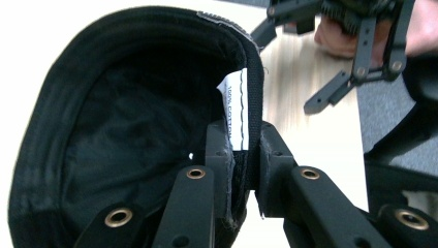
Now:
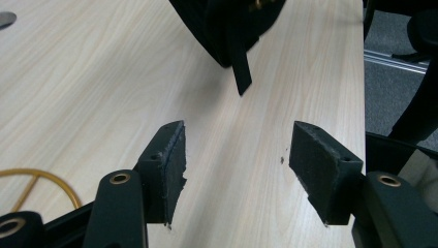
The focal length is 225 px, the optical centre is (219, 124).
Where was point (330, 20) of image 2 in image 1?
[317, 66]
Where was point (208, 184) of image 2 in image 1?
out of view
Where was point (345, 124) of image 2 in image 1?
hidden
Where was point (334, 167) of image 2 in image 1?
on the gripper
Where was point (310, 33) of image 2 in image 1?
[296, 91]
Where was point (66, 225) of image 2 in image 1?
on the gripper
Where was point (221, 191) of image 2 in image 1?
out of view
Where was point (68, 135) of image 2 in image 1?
out of view
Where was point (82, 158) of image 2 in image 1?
out of view
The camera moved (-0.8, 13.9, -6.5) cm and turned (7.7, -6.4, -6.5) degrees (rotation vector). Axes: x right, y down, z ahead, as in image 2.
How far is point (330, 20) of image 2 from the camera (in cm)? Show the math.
Match in image 1: (317, 66)
Lens distortion: small
Without the rotation = (317, 66) rotated by (-7.7, 6.4, 6.5) degrees = (350, 108)
Disparity in y = 108 − 20 = 88 px
Pixels from centre = 108 − 124 = -16 px
Depth = (focal length × move down − pixels from centre × move ahead) ÷ disparity = (225 × 13.9 − (-16) × (-6.5)) ÷ 88 = (3127.5 − 104) ÷ 88 = 3023.5 ÷ 88 = 34.4 cm
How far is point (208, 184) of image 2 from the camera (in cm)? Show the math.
Match in image 1: out of view, so can't triangulate
Depth ≈ 20.8 cm
